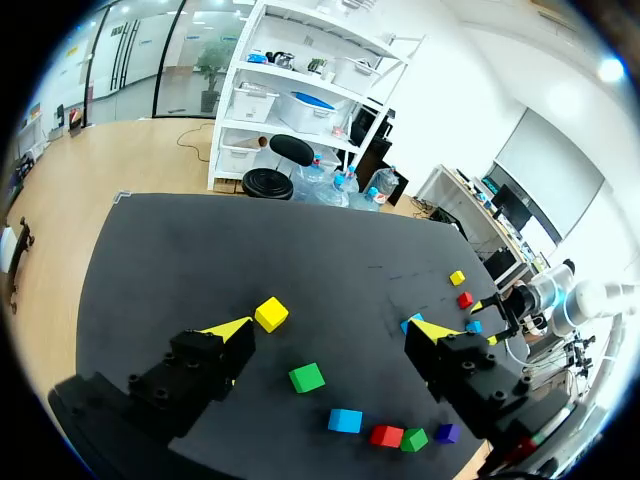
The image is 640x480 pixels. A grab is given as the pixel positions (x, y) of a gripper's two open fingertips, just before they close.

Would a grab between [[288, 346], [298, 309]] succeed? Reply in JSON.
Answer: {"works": false, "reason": "misses"}

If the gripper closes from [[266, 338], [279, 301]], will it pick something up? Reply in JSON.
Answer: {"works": true}

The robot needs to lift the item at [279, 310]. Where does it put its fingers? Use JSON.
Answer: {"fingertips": [[256, 304], [283, 332]]}

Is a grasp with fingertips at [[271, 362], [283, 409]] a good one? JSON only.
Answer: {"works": false, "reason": "misses"}

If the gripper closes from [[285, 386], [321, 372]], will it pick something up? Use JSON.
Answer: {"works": true}

